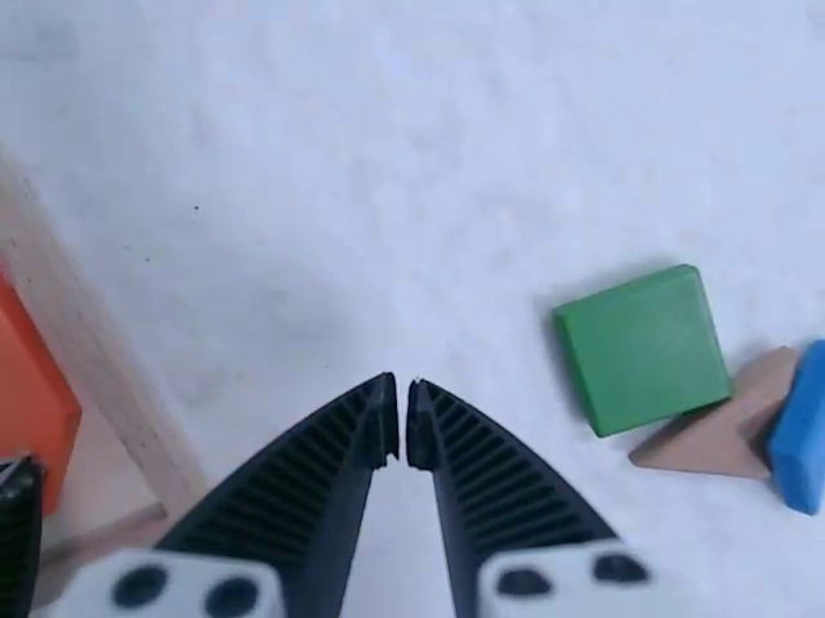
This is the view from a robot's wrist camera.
Question: Which side of the image centre has room free of the green square, right or left?
A) right
B) left
Answer: B

Question: To drag the tan triangle toward the centre of the photo, which way should it be pulled, left or right?
A) right
B) left
Answer: B

